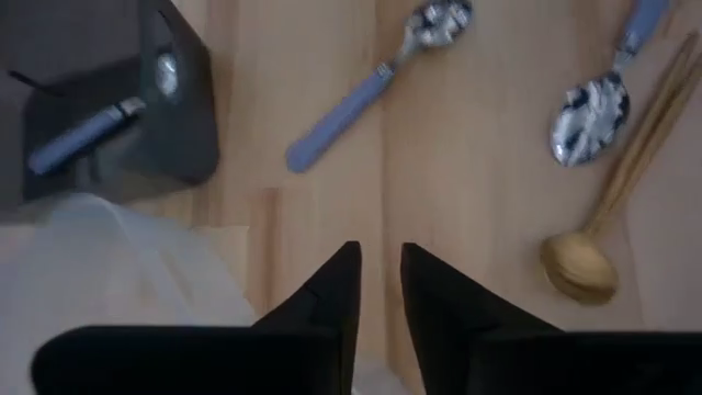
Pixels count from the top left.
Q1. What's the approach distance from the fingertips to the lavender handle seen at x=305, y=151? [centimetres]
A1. 14.0 centimetres along the approach axis.

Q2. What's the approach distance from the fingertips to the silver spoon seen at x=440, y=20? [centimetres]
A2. 16.6 centimetres along the approach axis.

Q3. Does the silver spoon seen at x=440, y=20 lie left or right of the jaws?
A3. I'm going with right.

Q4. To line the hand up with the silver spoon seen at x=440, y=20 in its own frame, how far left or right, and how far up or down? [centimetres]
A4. Move the gripper 4.7 centimetres right and 8.8 centimetres up.

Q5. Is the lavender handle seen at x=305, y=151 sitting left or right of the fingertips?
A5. Looks like left.

